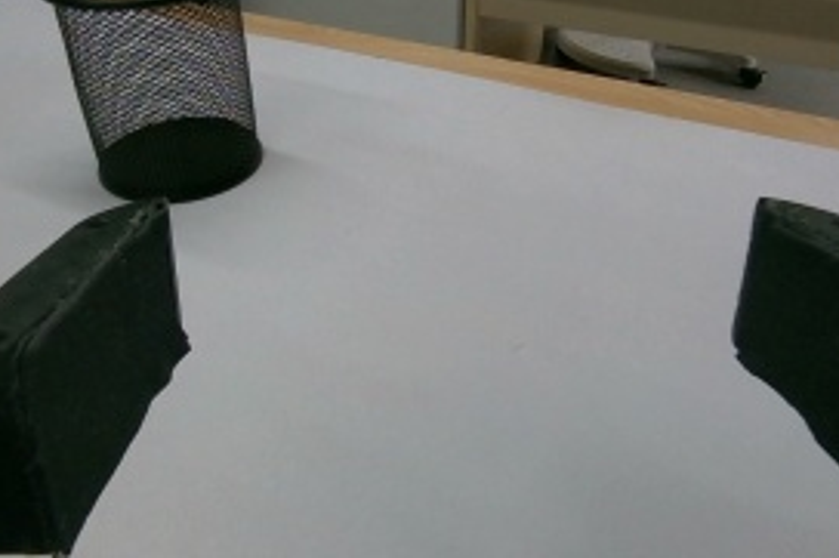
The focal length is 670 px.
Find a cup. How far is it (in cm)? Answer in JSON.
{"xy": [158, 75], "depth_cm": 28.6}
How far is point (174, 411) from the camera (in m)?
0.210
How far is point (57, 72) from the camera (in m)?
0.461
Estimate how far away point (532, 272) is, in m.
0.269
